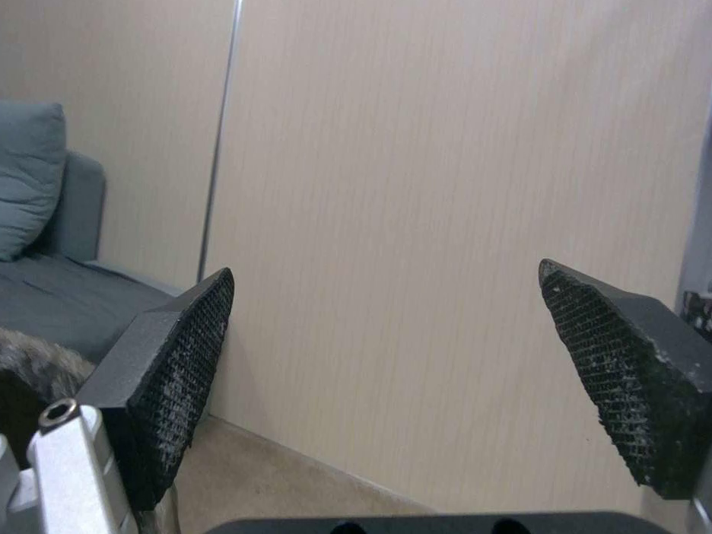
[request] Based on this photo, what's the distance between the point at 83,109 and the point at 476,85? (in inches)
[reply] 52.3 in
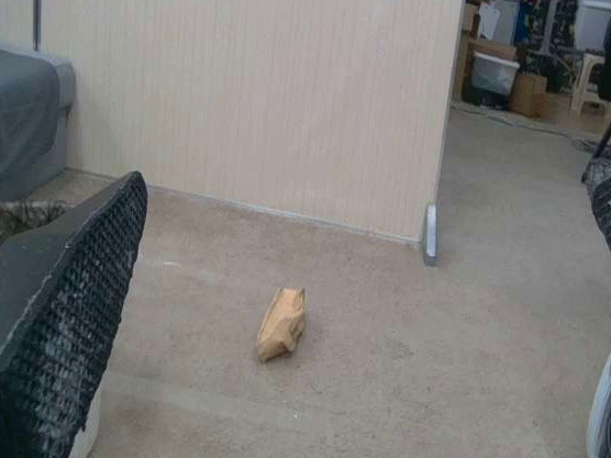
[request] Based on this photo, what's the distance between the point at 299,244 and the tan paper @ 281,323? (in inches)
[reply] 19.2 in
